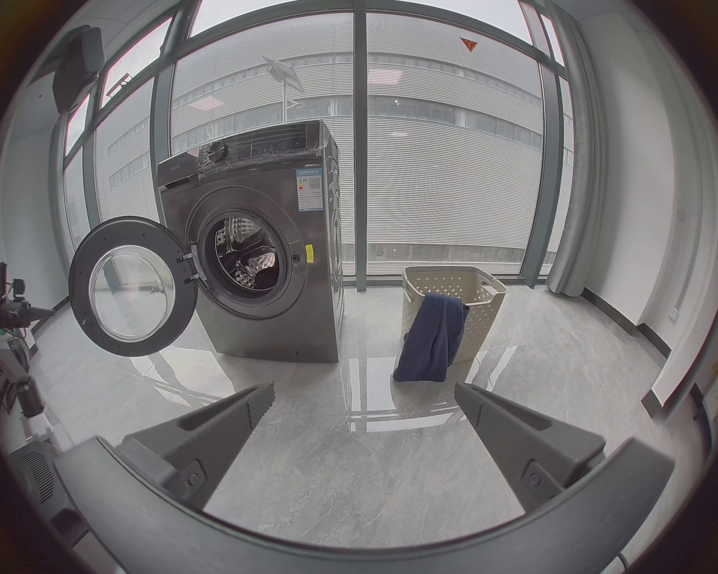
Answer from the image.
> Check which of the point at (499, 330) and the point at (219, 360) is farther from the camera.
point at (499, 330)
> Relative to the camera, is the point at (211, 278) nearer than the point at (224, 262)?
Yes.
> distance camera the point at (385, 465)
Answer in mm.
430
> From this vantage point, how far off is the point at (355, 308) (mm)?
1150
